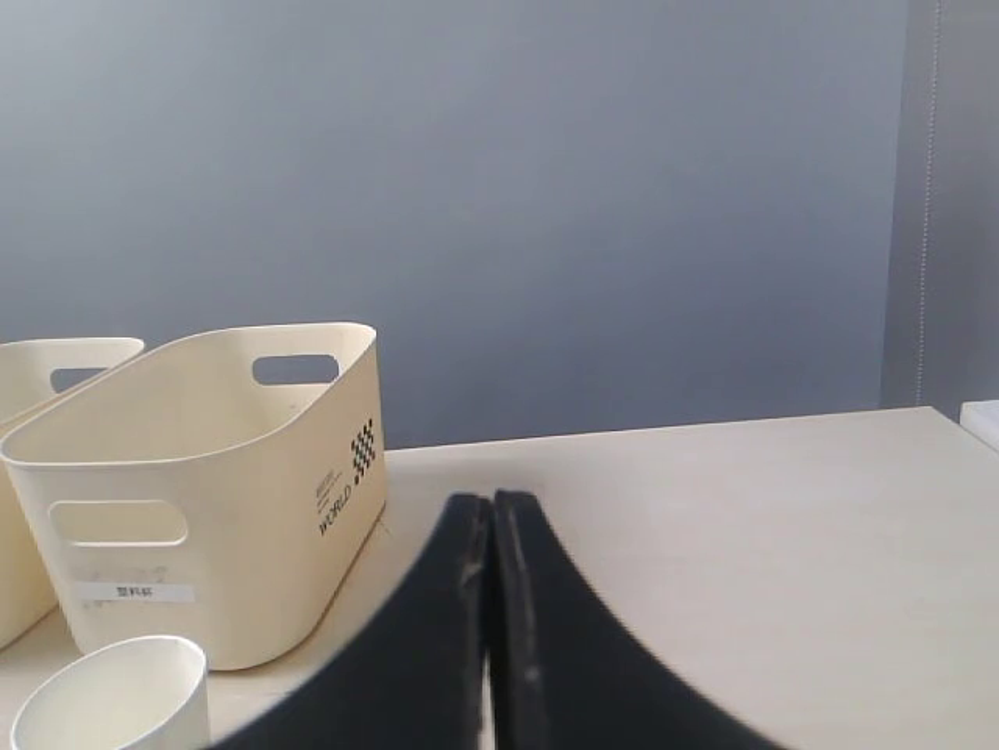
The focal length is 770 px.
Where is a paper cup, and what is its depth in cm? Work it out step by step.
Location: (136, 694)
Edges: (35, 692), (206, 692)
Apparent size = 206 − 35 = 171 px
Real size ≈ 7.5 cm
Depth = focal length × real size ÷ apparent size = 770 × 7.5 ÷ 171 = 33.8 cm
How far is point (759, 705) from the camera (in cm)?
39.1
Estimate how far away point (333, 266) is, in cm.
97.6
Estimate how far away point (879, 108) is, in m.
0.930
